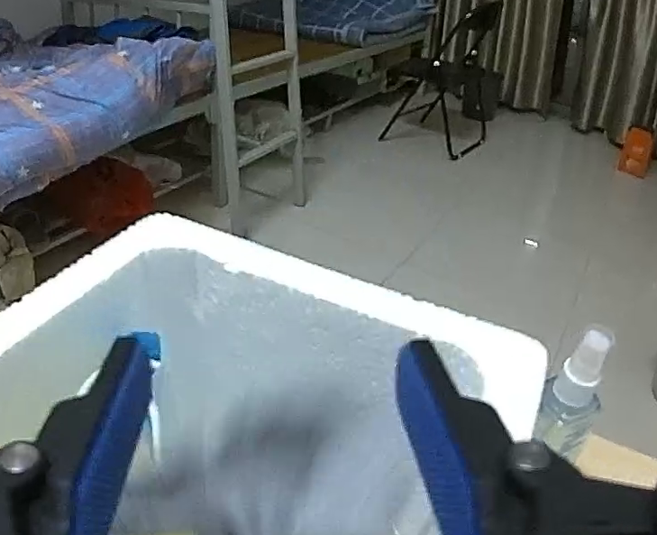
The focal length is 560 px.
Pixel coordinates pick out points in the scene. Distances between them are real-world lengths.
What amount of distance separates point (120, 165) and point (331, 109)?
1.303 meters

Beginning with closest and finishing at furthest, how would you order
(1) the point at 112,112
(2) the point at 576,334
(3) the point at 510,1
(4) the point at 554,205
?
(1) the point at 112,112 → (2) the point at 576,334 → (4) the point at 554,205 → (3) the point at 510,1

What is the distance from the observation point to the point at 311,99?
2.835 m

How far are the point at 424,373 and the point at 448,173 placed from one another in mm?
2439

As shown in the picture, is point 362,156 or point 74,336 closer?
point 74,336

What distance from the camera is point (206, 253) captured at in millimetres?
223

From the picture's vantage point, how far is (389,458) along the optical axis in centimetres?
22.2

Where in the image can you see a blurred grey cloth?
[272,477]

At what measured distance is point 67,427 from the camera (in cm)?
8.5

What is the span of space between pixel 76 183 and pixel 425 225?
1.249m

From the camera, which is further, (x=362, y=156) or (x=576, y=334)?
(x=362, y=156)

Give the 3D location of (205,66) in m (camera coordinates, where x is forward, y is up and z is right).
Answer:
(1.607, 0.621, -0.379)

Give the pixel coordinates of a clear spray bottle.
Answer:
(574, 387)

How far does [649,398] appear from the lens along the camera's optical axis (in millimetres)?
1348

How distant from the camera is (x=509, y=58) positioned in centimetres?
313.7

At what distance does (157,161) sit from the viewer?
78.48 inches

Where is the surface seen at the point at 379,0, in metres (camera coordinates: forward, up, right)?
(2.891, 1.506, 0.320)

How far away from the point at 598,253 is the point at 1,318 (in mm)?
2135

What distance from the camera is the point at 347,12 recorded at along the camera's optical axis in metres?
2.781
